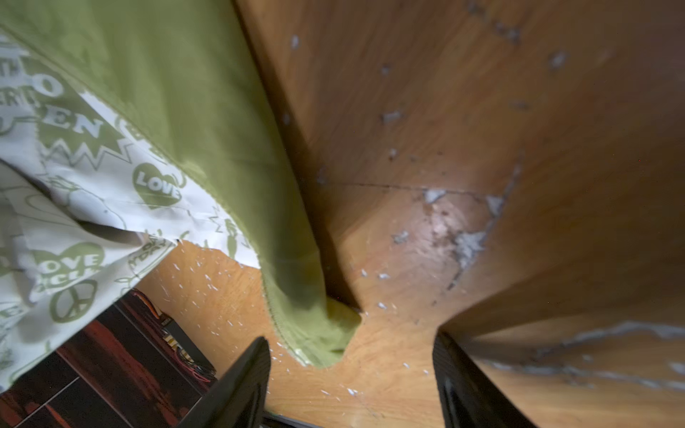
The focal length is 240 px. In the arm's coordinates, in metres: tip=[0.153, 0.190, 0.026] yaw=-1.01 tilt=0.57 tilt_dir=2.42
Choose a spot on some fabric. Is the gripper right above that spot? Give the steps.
Fabric: at (158, 57)
Where the gripper would land: (371, 305)
Error right in the image ≈ -0.077 m
Error up in the image ≈ 0.088 m
Image right, in the arm's axes = (cos(yaw), sin(yaw)) = (cos(-1.01), sin(-1.01)) = (0.532, -0.847)
Image up, in the arm's axes = (-sin(yaw), cos(yaw)) = (0.847, 0.532)
Move = error right × image right + error up × image up = -0.077 × (0.532, -0.847) + 0.088 × (0.847, 0.532) = (0.034, 0.112) m
Target = tip + move = (0.153, 0.190) + (0.034, 0.112) = (0.187, 0.302) m
Length of the move = √(0.034² + 0.112²) = 0.117 m
Lined up (within 0.02 m)? 0.117 ≥ 0.02, so no
